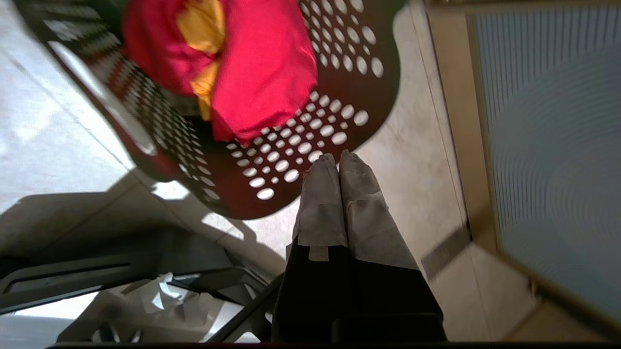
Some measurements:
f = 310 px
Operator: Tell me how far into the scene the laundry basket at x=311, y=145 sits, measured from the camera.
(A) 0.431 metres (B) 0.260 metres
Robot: A
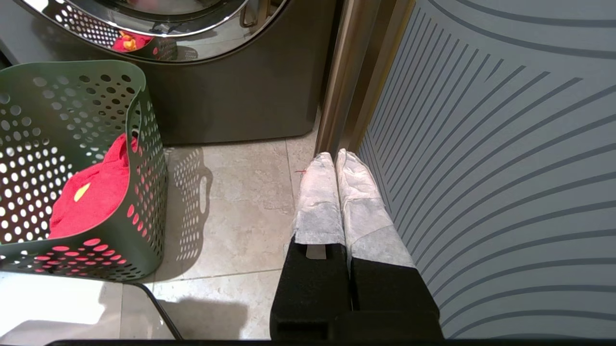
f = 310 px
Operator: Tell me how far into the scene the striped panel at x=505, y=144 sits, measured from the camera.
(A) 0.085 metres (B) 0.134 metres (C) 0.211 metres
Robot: C
